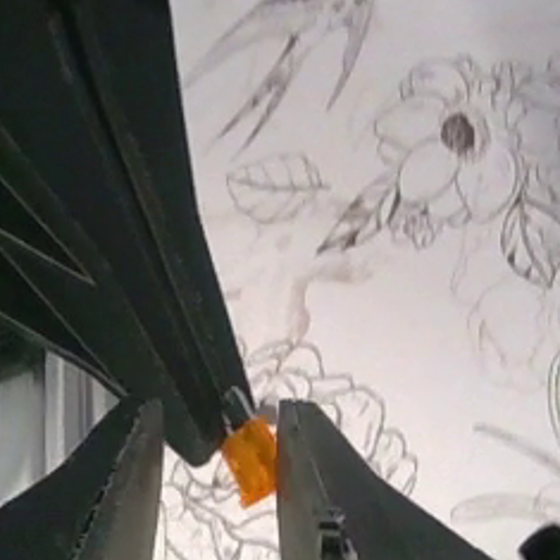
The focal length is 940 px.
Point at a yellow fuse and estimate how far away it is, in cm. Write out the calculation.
Pixel: (251, 453)
Edges: (241, 428), (268, 494)
Span in the image = sqrt((268 - 241)^2 + (494 - 428)^2) = 71 px
Physical span ≈ 1.3 cm
Depth = focal length * physical span / span in the image = 940 * 1.3 / 71 = 17.2 cm
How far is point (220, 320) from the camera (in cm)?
16.8
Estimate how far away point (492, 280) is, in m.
0.38
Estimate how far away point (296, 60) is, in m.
0.50
